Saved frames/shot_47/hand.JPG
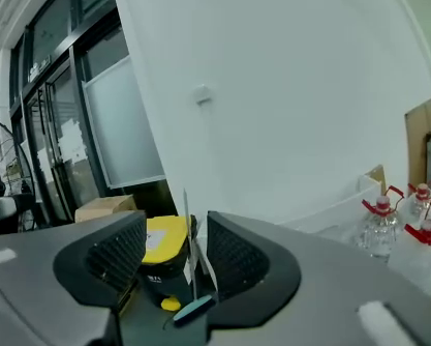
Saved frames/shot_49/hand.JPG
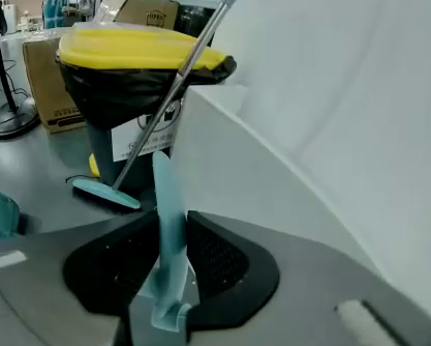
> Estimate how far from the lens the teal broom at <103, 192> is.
433 millimetres
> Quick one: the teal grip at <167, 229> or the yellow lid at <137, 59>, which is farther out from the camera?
The yellow lid
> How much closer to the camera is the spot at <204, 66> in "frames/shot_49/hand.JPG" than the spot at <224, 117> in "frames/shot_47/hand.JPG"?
563 millimetres
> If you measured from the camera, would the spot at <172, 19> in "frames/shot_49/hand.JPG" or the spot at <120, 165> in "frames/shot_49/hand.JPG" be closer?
The spot at <120, 165> in "frames/shot_49/hand.JPG"
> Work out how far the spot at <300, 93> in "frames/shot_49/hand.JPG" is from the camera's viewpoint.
301 millimetres
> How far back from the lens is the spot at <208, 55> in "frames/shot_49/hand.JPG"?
289 millimetres
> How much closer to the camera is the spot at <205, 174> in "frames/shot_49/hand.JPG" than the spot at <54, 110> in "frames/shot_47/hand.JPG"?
952 millimetres
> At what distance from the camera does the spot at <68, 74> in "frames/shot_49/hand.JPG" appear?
159 millimetres
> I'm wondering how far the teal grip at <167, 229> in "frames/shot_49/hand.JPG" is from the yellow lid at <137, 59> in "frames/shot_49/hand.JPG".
251 millimetres
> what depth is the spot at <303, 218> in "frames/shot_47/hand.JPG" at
749 millimetres
